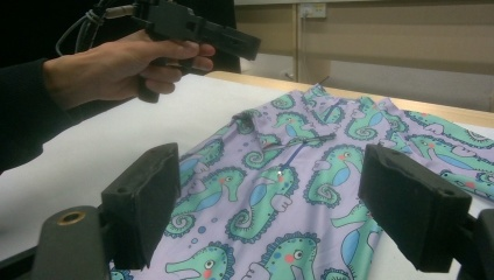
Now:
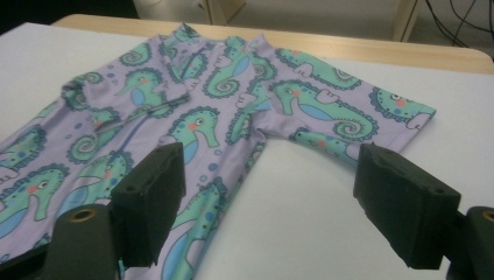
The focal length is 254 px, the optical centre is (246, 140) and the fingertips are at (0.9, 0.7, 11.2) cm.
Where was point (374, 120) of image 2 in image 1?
out of view
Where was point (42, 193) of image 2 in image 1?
[230, 184]
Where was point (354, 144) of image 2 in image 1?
out of view
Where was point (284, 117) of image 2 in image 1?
[428, 160]
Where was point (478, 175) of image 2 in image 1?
out of view
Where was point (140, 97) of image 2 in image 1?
[292, 131]
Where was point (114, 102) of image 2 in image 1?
[274, 131]
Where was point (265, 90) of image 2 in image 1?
[402, 139]
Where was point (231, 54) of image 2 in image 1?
[364, 109]
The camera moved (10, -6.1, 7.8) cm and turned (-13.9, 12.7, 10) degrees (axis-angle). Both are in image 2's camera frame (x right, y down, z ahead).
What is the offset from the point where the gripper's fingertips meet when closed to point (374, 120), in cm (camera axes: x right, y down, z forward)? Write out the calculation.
In image 1: out of view, so can't triangulate
Depth ≈ 24.6 cm
Right of the camera = (x − centre x) × depth ÷ focal length = (374 − 246) × 24.6 ÷ 254 = 12.4 cm
Down from the camera = (y − centre y) × depth ÷ focal length = (120 − 140) × 24.6 ÷ 254 = -1.9 cm
From the fingertips = (right, down, depth) − fingertips = (12.4, -1.9, 24.6) − (0.9, 0.7, 11.2) = (11.5, -2.6, 13.4) cm
Between the fingers? no
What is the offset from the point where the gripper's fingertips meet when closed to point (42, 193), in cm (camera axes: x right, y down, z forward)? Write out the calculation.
In image 1: (230, 184)
Lens distortion: small
With the camera's turn undone = (230, 184) rotated by (13.9, -12.7, -10) degrees = (175, 130)
Disparity in x = 175 − 42 = 133 px
Pixels from centre = 175 − 246 = -71 px
Depth = (focal length × move right − pixels from centre × move ahead) ÷ disparity = (254 × 10 − (-71) × 7.8) ÷ 133 = (2540 − (-553.8)) ÷ 133 = 3093.8 ÷ 133 = 23.3 cm
Right of the camera ≈ -19.0 cm
Down from the camera ≈ 4.9 cm
From the fingertips = (right, down, depth) − fingertips = (-19.0, 4.9, 23.3) − (0.9, 0.7, 11.2) = (-19.9, 4.2, 12.1) cm
Between the fingers? no
